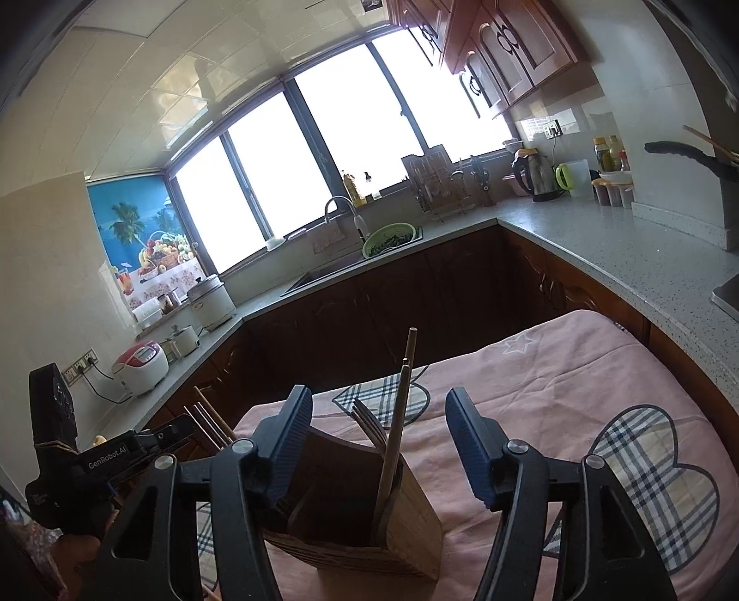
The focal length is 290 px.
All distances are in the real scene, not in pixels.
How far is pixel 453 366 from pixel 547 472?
41.4 cm

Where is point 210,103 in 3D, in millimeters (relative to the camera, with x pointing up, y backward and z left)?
(1511, -1328, 1169)

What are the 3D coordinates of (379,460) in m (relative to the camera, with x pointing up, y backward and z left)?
(-0.099, -0.178, -0.003)

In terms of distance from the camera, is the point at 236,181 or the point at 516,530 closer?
the point at 516,530

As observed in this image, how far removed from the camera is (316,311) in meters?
1.391

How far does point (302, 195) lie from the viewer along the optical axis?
5.855 ft

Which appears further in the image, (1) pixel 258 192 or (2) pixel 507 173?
(1) pixel 258 192

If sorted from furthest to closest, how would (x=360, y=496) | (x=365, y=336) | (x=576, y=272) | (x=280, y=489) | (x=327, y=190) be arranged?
(x=327, y=190) > (x=365, y=336) > (x=576, y=272) > (x=360, y=496) > (x=280, y=489)

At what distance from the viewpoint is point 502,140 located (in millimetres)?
1509

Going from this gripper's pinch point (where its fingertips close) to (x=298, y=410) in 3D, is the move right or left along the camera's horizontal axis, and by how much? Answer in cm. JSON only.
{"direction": "left", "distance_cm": 3.0}

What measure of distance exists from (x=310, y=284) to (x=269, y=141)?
117.9cm

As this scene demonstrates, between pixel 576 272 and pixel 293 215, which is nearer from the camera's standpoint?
pixel 576 272

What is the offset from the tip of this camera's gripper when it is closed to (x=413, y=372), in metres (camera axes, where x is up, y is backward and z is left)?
(-0.062, -0.367, -0.067)

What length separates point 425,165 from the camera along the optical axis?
1.436 metres

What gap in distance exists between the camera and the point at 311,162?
1.683 metres

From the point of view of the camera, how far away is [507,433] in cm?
29.4

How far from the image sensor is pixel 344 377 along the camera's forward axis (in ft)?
5.001

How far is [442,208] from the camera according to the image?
1.510m

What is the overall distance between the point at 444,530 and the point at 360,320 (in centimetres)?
118.7

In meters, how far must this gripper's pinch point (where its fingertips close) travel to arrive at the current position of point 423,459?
0.244

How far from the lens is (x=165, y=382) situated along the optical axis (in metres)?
1.000

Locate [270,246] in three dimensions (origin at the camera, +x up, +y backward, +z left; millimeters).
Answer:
(489, -1830, 720)

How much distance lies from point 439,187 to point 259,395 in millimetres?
1527

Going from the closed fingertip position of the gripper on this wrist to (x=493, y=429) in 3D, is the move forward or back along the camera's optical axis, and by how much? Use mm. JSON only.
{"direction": "back", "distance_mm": 44}

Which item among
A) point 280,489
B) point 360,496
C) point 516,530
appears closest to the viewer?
point 516,530

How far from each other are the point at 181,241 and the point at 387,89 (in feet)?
6.179

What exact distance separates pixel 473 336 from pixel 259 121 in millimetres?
2014
